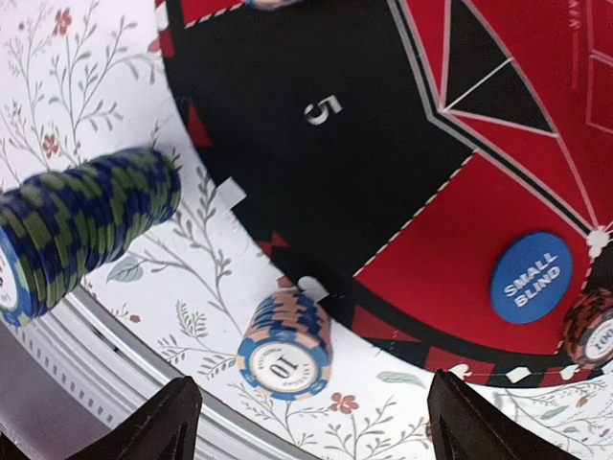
Question: What's farther from the viewpoint: the spot at (79, 438) or the spot at (415, 25)? Answer in JSON.
Answer: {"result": "spot at (79, 438)"}

Question: Figure out whether the spot at (374, 395) or the spot at (580, 142) is nearer the camera. Answer in JSON.
Answer: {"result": "spot at (580, 142)"}

Question: How far apart, point to point, are the spot at (530, 398) and the spot at (374, 395) (millimeters)? Answer in JSON.
Answer: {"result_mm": 107}

Question: How far does the spot at (200, 128) lie from the point of view of this shot (millimeters)? Answer in JSON.
Answer: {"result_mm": 137}

Question: Please report the distance between the lens and the spot at (355, 168). Answer in millimeters. Answer in JSON.
Answer: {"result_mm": 133}

